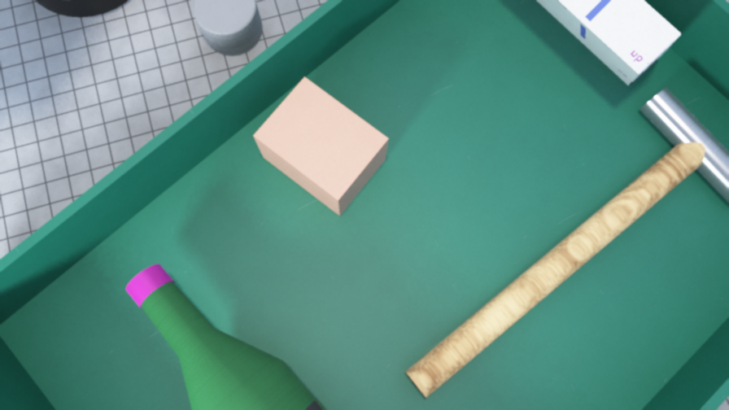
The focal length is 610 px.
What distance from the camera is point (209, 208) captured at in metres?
0.508

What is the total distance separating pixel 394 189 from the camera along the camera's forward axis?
51.4cm

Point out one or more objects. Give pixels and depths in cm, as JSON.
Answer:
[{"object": "cylinder", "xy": [229, 24], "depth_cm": 50.8}, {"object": "hammer", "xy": [583, 239], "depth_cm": 48.1}, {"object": "block", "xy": [321, 146], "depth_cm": 46.6}]

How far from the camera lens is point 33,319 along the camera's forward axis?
0.485 m

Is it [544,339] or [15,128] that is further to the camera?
[15,128]

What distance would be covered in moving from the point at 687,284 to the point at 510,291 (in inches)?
5.98

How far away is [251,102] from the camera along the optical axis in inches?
19.59

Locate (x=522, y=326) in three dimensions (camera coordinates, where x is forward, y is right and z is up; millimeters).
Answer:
(489, 126, -97)

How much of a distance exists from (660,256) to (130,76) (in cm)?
47.6

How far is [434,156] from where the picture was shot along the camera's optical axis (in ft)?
1.711

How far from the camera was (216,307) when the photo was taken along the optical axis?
0.489 meters

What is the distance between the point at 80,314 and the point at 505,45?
16.69 inches

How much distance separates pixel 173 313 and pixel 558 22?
41.1 centimetres

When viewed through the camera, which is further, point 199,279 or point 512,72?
point 512,72

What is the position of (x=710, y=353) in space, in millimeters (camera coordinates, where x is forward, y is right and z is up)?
(463, 262, -112)

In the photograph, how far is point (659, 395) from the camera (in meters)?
0.471

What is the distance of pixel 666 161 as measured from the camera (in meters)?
0.500

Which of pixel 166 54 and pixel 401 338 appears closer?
pixel 401 338
